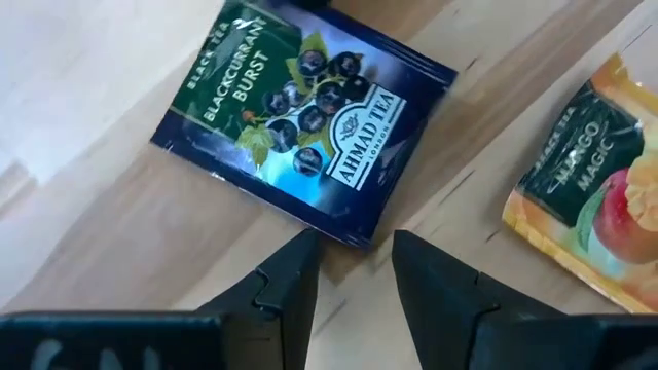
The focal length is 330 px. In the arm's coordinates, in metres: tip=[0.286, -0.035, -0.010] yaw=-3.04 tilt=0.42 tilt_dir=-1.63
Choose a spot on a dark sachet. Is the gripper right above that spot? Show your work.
Dark sachet: at (306, 98)
Spot straight below the gripper: (362, 245)
Offset right in the picture ≈ -0.019 m
Offset up in the picture ≈ 0.044 m
Picture right, in the arm's axes = (cos(yaw), sin(yaw)) = (cos(-3.04), sin(-3.04)) = (-0.995, -0.101)
Picture up, in the arm's axes = (-sin(yaw), cos(yaw)) = (0.101, -0.995)
Move = offset right · picture right + offset up · picture up = -0.019 · (-0.995, -0.101) + 0.044 · (0.101, -0.995) = (0.023, -0.042) m
Goal = tip + move = (0.286, -0.035) + (0.023, -0.042) = (0.309, -0.077) m
Distance to move = √(0.023² + (-0.042)²) = 0.048 m
Lined up (within 0.02 m)? 0.048 ≥ 0.02, so no
